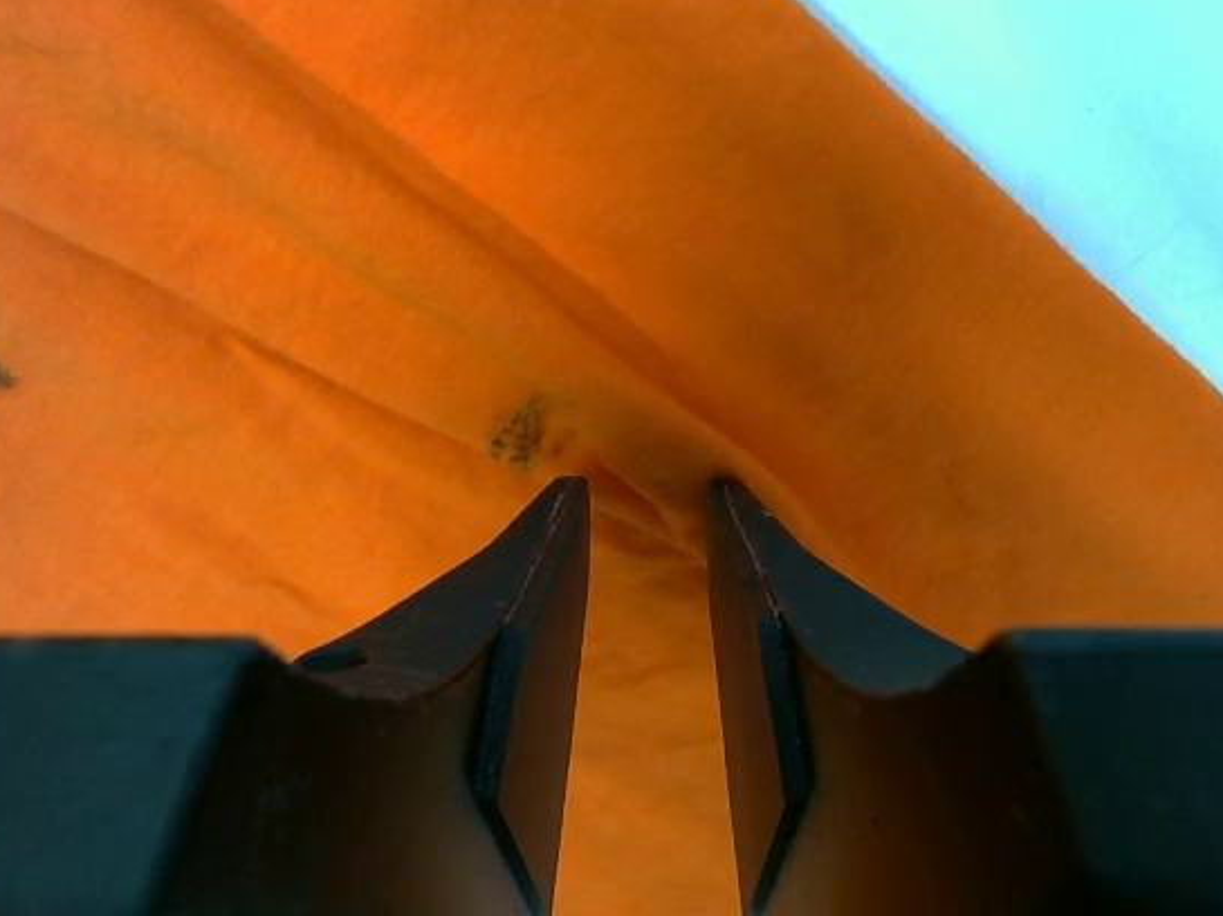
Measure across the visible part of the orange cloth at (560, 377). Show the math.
Physical size ≈ 20.4 cm
Opposite edges: (16, 377), (1199, 377)
Size in pixels = 1199 − 16 = 1183 px
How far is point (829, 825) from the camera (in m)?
0.056
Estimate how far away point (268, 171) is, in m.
0.135
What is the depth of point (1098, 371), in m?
0.153
